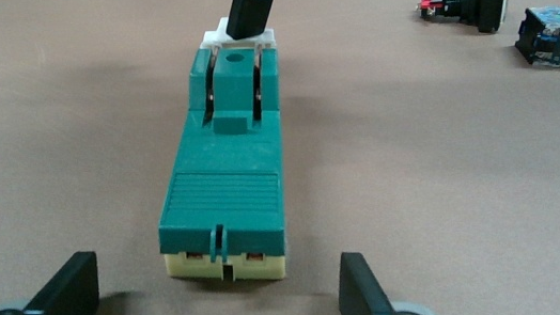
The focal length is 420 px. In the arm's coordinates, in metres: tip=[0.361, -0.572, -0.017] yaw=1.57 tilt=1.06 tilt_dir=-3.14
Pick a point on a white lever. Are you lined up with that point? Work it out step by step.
White lever: pixel (266, 40)
Where the gripper would land if lowered vertically: (218, 277)
Offset right in the picture: about 0.025 m
Offset up in the picture: about 0.101 m
Picture right, in the arm's axes = (cos(yaw), sin(yaw)) = (cos(1.57), sin(1.57)) = (0.001, 1.000)
Picture up, in the arm's axes = (-sin(yaw), cos(yaw)) = (-1.000, 0.001)
Move = offset right * picture right + offset up * picture up = 0.025 * (0.001, 1.000) + 0.101 * (-1.000, 0.001) = (-0.101, 0.025) m
New position = tip + move = (0.361, -0.572) + (-0.101, 0.025) = (0.260, -0.547) m
Length of the move = sqrt((-0.101)^2 + 0.025^2) = 0.104 m
Lined up (within 0.02 m)? 0.104 >= 0.02, so no
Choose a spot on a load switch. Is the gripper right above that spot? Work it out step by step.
Load switch: pixel (224, 171)
Where the gripper would land if lowered vertically: (218, 277)
Offset right in the picture: about 0.004 m
Offset up in the picture: about 0.020 m
Picture right, in the arm's axes = (cos(yaw), sin(yaw)) = (cos(1.57), sin(1.57)) = (0.001, 1.000)
Picture up, in the arm's axes = (-sin(yaw), cos(yaw)) = (-1.000, 0.001)
Move = offset right * picture right + offset up * picture up = 0.004 * (0.001, 1.000) + 0.020 * (-1.000, 0.001) = (-0.020, 0.004) m
New position = tip + move = (0.361, -0.572) + (-0.020, 0.004) = (0.341, -0.568) m
Length of the move = sqrt((-0.020)^2 + 0.004^2) = 0.02040 m
Lined up (within 0.02 m)? 0.02040 >= 0.02, so no
